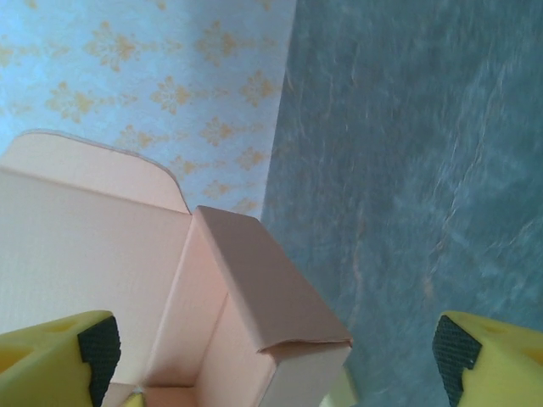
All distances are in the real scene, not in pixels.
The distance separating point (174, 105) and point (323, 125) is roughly 21.6 cm.
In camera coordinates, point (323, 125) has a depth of 39.8 cm.
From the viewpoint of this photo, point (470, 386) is 7.7 cm away.
